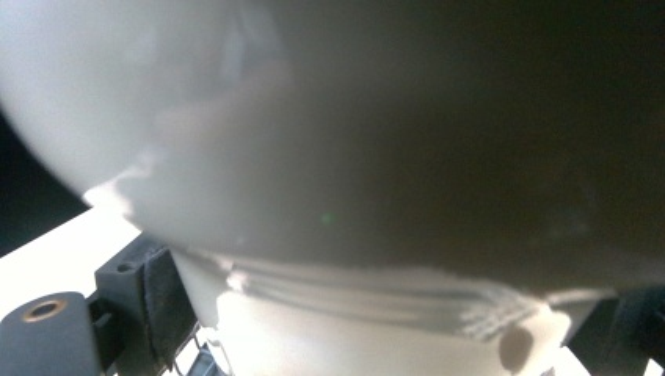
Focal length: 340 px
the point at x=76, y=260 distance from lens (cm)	39.5
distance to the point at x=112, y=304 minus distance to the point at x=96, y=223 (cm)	-39.4
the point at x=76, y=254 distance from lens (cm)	40.4
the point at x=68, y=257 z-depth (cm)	39.9
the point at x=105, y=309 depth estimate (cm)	6.3
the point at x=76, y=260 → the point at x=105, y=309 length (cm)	42.5
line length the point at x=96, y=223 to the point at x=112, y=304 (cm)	48.2
